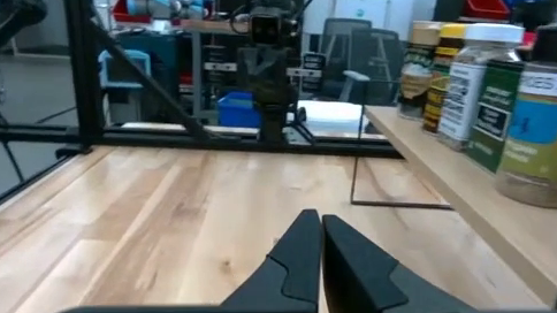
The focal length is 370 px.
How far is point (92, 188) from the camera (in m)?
0.555
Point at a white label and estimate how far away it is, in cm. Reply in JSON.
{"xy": [543, 83], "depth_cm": 21.0}
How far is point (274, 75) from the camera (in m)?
0.525
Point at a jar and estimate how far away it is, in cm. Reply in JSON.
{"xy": [493, 39], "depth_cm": 30.1}
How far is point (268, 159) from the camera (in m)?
0.721
